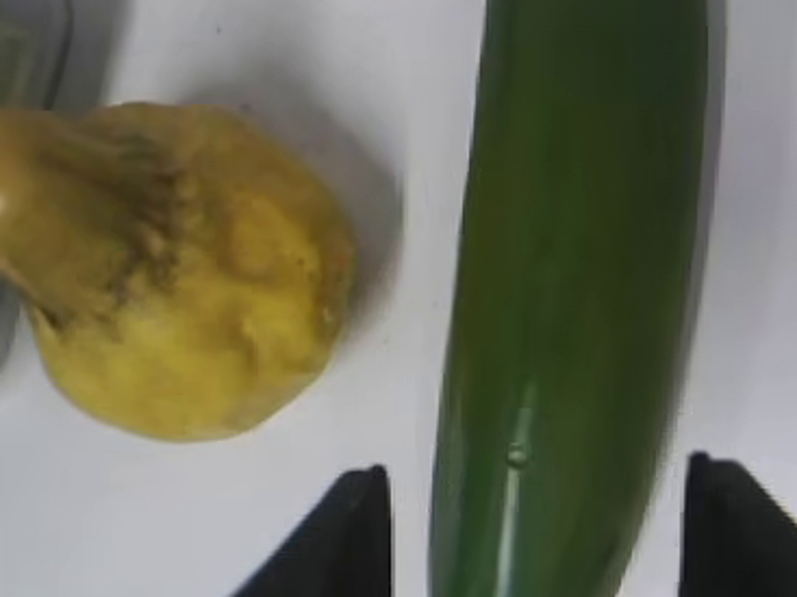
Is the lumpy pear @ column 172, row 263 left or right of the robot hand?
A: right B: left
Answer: B
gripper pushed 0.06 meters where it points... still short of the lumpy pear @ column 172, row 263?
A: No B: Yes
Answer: B
